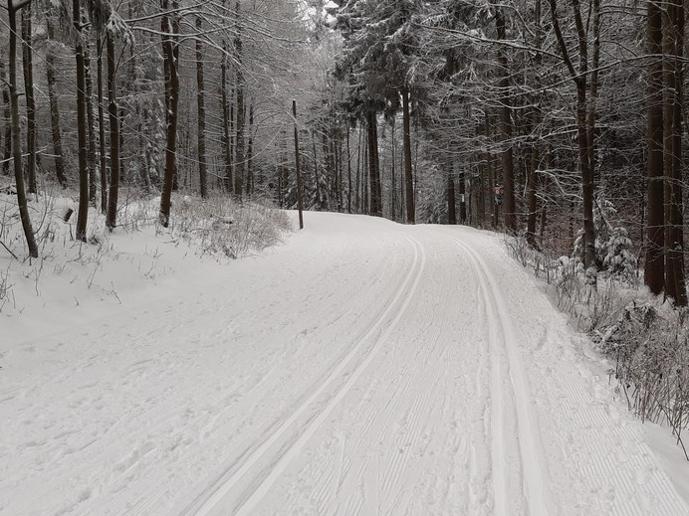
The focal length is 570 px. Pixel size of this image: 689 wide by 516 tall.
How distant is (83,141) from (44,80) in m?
14.6

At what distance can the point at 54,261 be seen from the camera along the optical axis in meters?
9.67

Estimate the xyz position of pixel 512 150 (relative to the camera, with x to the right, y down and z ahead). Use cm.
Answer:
(607, -382, 2018)

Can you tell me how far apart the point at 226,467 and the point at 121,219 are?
12.4 metres

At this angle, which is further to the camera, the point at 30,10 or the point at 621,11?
the point at 30,10

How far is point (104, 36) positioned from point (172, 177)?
4130 mm

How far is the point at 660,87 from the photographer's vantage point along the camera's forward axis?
32.8ft

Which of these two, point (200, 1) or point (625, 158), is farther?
point (625, 158)

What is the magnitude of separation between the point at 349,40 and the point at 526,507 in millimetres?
31003

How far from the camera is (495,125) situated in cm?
2274

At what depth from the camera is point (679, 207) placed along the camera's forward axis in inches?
410

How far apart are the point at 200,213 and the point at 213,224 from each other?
8.08 feet

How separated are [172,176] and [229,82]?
12188mm

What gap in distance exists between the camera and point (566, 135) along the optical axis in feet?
49.5

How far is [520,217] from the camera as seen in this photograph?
21192 mm

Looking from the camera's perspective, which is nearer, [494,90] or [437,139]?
[494,90]

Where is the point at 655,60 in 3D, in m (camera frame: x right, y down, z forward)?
(5.41, -3.43, 9.55)

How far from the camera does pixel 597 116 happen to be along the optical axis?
1366cm

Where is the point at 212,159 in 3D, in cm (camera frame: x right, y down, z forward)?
(-649, -491, 3116)

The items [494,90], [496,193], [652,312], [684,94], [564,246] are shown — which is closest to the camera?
[652,312]

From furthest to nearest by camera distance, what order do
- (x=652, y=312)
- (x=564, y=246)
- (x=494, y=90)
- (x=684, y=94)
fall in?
(x=564, y=246)
(x=494, y=90)
(x=684, y=94)
(x=652, y=312)

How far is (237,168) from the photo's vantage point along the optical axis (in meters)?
31.1

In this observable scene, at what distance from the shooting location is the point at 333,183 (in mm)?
52547
